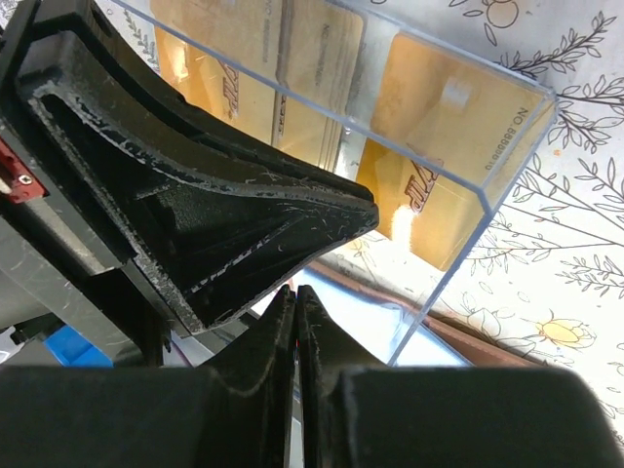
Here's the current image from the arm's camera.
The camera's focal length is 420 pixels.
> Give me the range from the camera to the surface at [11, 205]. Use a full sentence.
The camera is separated from the surface at [11, 205] by 3.4 in.
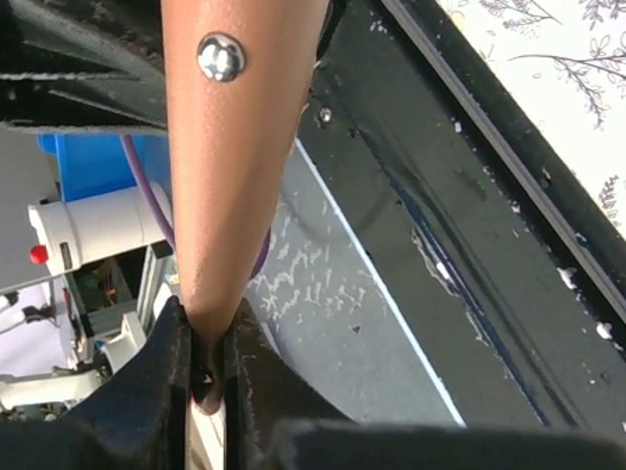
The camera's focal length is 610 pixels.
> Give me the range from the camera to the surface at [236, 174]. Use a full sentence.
The camera is separated from the surface at [236, 174] by 3.6 in.
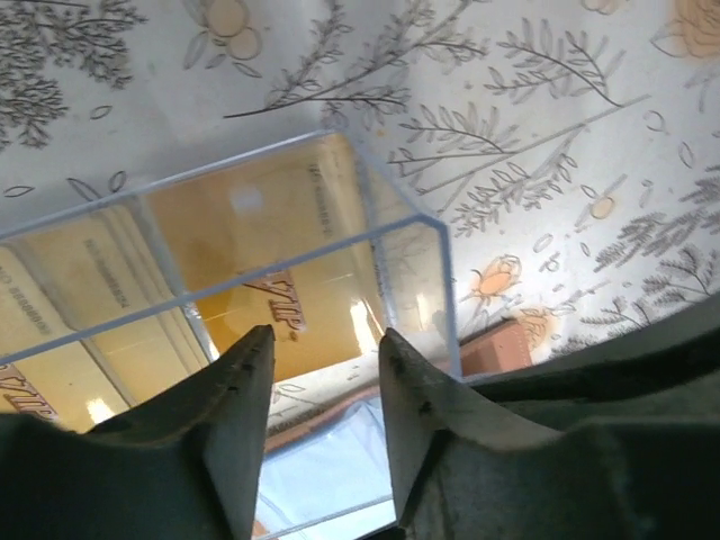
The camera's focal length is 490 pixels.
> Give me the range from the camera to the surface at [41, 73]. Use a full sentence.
The camera is separated from the surface at [41, 73] by 4.4 in.
